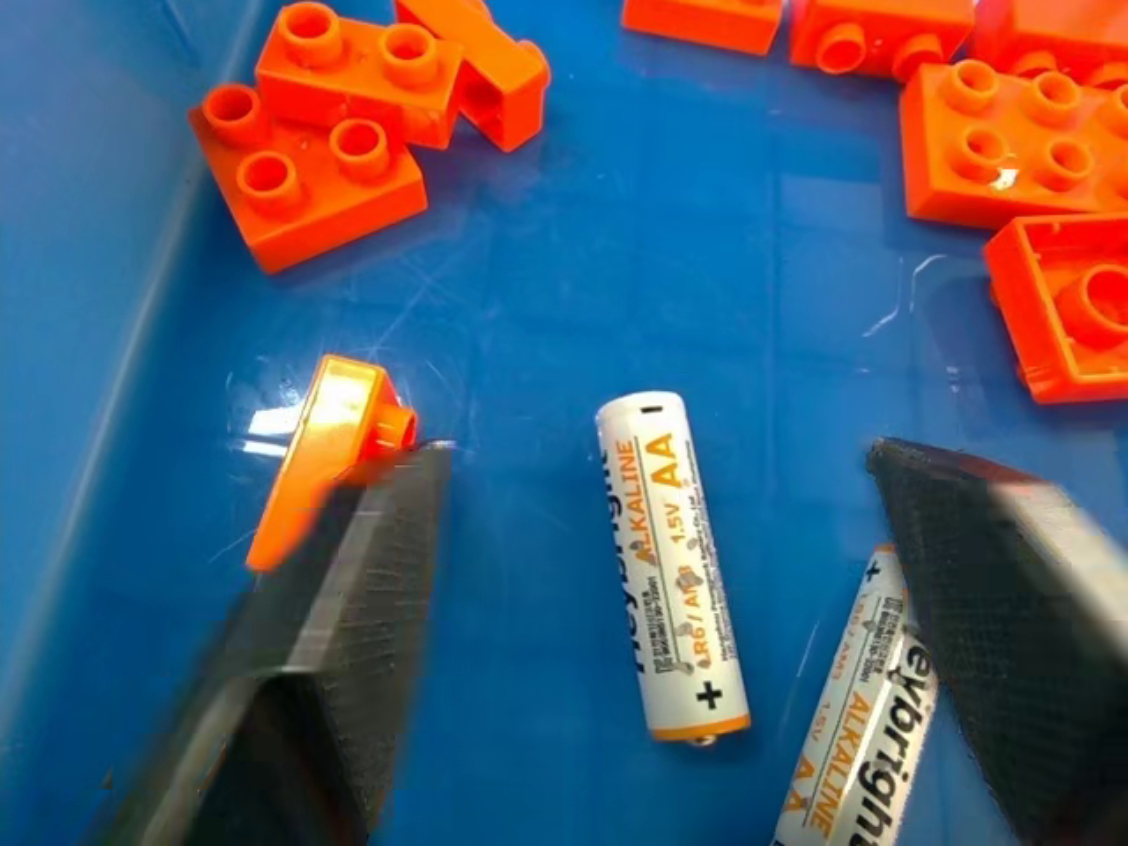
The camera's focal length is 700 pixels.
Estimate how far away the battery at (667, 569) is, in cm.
10.3
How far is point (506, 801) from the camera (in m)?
0.100
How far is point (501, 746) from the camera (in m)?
0.102
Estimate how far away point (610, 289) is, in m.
0.131
